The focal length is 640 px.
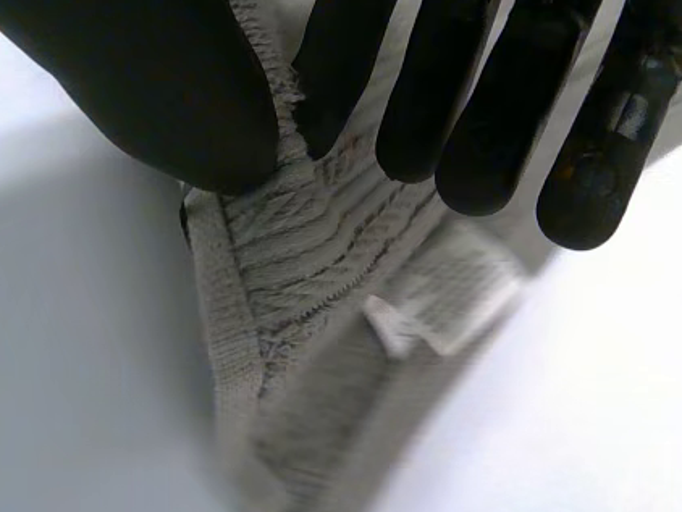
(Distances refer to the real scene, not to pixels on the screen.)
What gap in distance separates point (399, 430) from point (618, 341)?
0.343 feet

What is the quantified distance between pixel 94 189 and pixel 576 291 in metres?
0.16

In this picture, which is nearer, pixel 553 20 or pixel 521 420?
pixel 553 20

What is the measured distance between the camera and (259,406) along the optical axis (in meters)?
0.14

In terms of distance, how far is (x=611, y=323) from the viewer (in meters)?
0.23

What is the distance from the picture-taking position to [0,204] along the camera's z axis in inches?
5.32

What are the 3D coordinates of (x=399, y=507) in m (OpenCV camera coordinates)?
(0.014, 0.060, 0.153)

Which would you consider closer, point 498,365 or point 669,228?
point 498,365

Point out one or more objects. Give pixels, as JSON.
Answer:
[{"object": "towel", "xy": [311, 254]}]

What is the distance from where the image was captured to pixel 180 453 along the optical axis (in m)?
0.13

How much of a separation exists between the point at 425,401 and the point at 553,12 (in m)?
0.10

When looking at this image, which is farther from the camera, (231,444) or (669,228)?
(669,228)

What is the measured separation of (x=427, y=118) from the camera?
0.13m

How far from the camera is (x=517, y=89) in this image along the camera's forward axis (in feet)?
0.39

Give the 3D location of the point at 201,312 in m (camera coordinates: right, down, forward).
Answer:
(-0.031, 0.013, 0.145)

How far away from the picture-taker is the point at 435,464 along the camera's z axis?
0.536ft

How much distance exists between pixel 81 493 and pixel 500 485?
10.5 centimetres

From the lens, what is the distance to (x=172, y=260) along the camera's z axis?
0.15m
